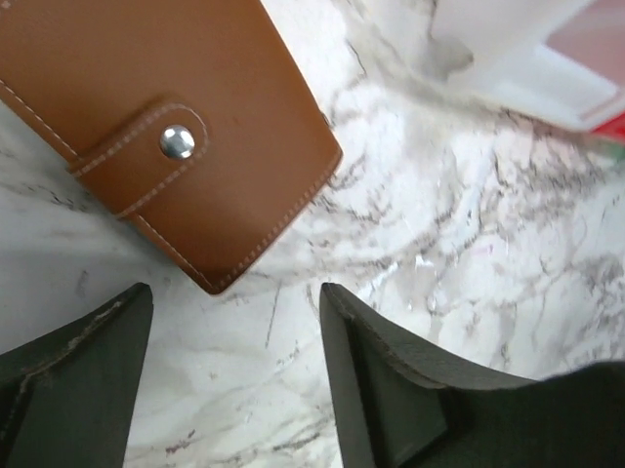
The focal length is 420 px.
What is the forward (approach-axis) distance from the jaw tips to the brown card holder @ (x=154, y=85)? -> 1.1 inches.
Which side of the fingers is the brown card holder @ (x=154, y=85) on, and how far over? -> Left: 0.9 inches.
